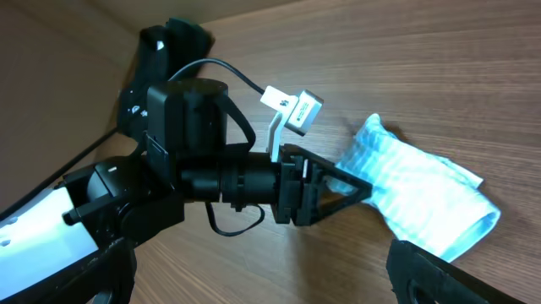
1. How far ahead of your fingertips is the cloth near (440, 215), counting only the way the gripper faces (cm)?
I'd say 14.3 cm.
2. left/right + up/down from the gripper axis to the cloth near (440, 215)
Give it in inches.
It's 6.6 in to the right and 3.8 in down.
